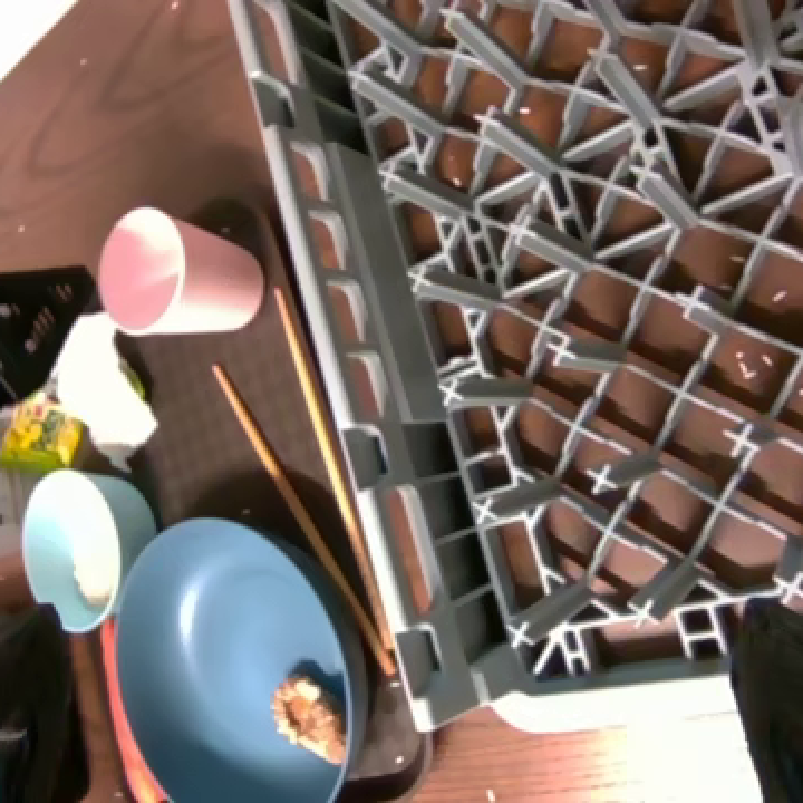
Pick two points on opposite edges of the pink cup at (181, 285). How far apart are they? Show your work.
True span ≈ 6.5 cm
Edge pixels: (181, 221), (181, 331)
Span in pixels = 331 - 221 = 110 px
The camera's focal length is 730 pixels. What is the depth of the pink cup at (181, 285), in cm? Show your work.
Distance = focal length · true span / span in pixels = 730 · 6.5 / 110 = 43.1 cm
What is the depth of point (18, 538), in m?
0.576
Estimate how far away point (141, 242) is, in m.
0.452
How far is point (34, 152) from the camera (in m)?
0.638
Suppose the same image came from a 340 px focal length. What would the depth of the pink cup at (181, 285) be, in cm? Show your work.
Distance = focal length · true span / span in pixels = 340 · 6.5 / 110 = 20.1 cm
